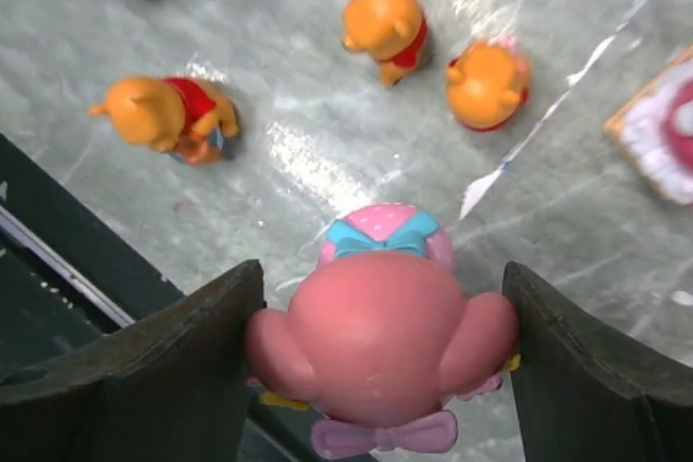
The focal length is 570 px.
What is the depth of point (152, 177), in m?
0.243
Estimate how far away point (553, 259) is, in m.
0.220
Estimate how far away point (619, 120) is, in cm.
19.2
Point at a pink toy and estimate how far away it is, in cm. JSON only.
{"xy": [378, 341], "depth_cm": 10.9}
